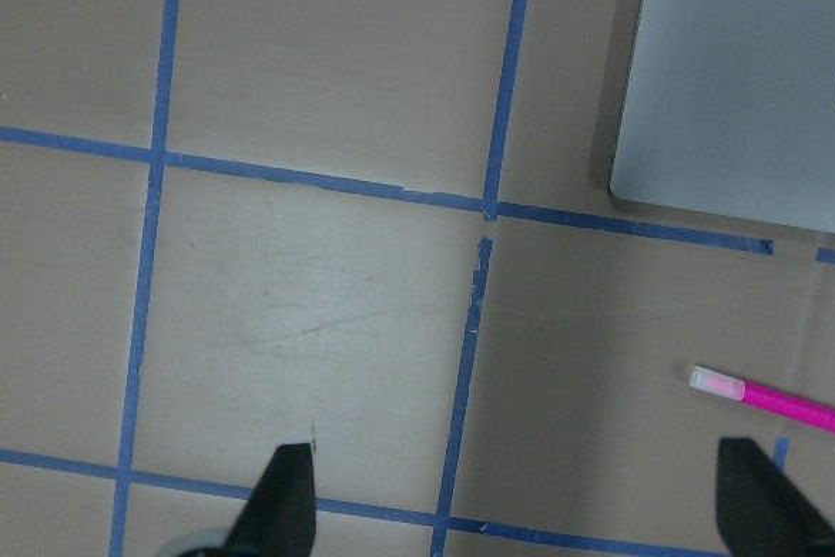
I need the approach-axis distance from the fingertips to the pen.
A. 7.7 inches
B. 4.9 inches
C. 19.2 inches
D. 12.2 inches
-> D
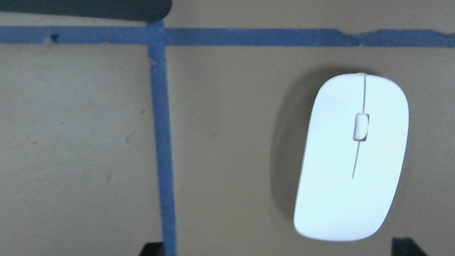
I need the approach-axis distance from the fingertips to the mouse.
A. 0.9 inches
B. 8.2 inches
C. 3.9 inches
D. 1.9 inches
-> D
